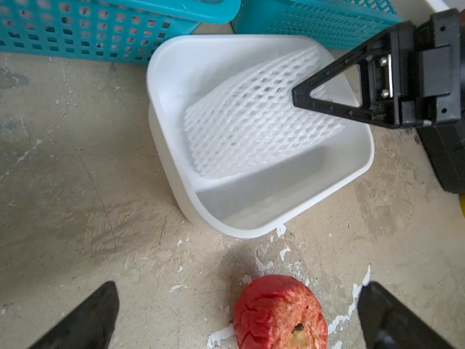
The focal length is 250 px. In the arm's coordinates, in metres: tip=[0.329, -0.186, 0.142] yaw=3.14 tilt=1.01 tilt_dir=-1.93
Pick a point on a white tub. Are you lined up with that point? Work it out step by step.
White tub: at (253, 207)
Spot straight below the gripper: (163, 289)
Gap right in the image ~ 0.083 m
Gap up in the image ~ 0.071 m
Image right, in the arm's axes = (cos(yaw), sin(yaw)) = (cos(3.14), sin(3.14)) = (-1.000, 0.002)
Image up, in the arm's axes = (-sin(yaw), cos(yaw)) = (-0.002, -1.000)
Move = gap right * image right + gap up * image up = 0.083 * (-1.000, 0.002) + 0.071 * (-0.002, -1.000) = (-0.083, -0.071) m
New position = tip + move = (0.329, -0.186) + (-0.083, -0.071) = (0.246, -0.257) m
Length of the move = sqrt((-0.083)**2 + (-0.071)**2) = 0.109 m
Lined up (within 0.02 m)? 0.109 >= 0.02, so no
